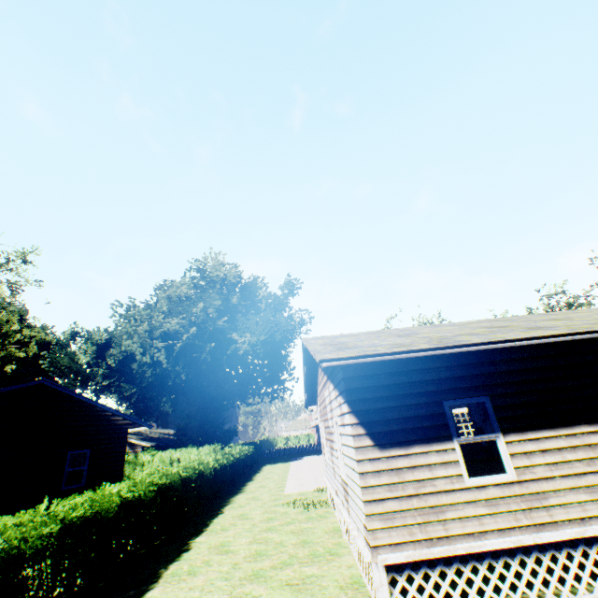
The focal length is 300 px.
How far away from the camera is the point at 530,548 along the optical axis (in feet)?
18.4

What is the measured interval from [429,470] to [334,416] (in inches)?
125

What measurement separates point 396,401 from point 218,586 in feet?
21.3

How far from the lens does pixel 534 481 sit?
5.95m

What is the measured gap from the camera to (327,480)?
44.7ft

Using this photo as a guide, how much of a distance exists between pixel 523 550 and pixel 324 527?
7.17 metres

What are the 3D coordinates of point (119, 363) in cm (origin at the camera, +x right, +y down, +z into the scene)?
(-2015, 728, 3350)

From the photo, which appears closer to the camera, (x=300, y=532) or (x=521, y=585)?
(x=521, y=585)

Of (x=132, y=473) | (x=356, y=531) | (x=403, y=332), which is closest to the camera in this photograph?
(x=356, y=531)

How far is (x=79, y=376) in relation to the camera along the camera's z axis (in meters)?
34.6

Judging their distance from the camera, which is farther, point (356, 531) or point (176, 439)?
point (176, 439)

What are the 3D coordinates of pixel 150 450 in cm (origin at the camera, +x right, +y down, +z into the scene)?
(-1293, 1326, 2611)

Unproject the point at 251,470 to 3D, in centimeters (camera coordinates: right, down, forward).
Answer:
(-493, 1793, 3127)

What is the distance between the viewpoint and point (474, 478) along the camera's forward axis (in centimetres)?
600

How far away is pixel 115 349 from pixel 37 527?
30856 mm

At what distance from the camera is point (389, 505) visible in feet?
19.0

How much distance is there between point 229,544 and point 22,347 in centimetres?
6267

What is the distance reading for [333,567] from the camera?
770 centimetres

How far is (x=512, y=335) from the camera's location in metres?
6.17

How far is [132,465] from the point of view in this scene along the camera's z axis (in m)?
24.2

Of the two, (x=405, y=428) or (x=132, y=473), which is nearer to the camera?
(x=405, y=428)

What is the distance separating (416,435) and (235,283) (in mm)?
36166

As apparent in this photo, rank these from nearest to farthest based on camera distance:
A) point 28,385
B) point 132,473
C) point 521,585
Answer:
point 521,585
point 28,385
point 132,473
